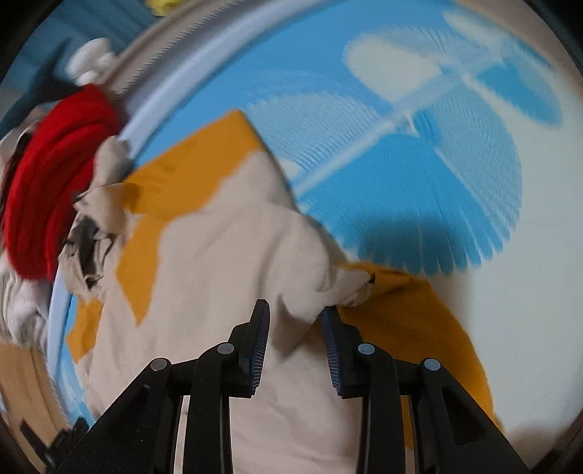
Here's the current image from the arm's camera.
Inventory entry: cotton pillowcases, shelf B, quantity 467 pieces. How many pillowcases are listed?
The entry lists 467 pieces.
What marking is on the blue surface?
Pale rounded shapes with radiating lines
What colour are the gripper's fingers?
Black
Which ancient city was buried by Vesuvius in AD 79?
Pompeii
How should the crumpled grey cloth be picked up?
Pinch a raised fold gently and lift it slowly so it doesn't snag.
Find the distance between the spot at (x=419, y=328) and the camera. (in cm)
Approx. 13.0 centimetres.
